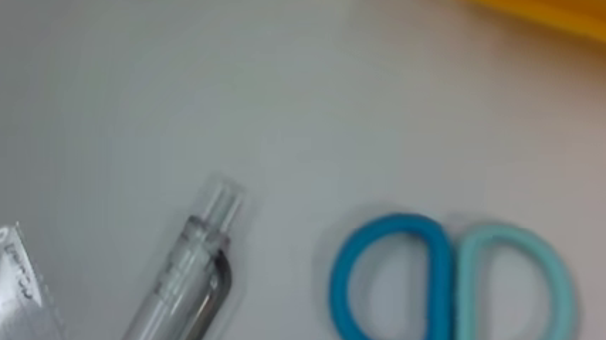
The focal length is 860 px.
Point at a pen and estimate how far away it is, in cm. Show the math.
Location: (178, 312)
Opposite edges: (142, 303), (202, 336)
Span in the image = sqrt((202 - 142)^2 + (336 - 303)^2) = 68 px
Actual span: about 1.5 cm
Distance = focal length * actual span / span in the image = 860 * 1.5 / 68 = 19.0 cm
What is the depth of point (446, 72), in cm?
20.6
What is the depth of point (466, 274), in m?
0.191
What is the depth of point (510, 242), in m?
0.194
